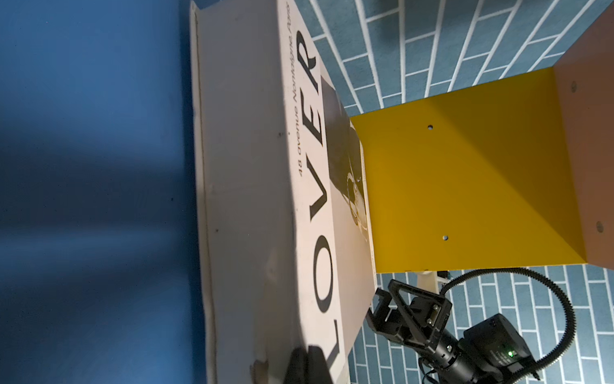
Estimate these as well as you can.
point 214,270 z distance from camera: 108 millimeters
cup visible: No
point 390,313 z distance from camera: 446 millimeters
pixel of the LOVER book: 246,189
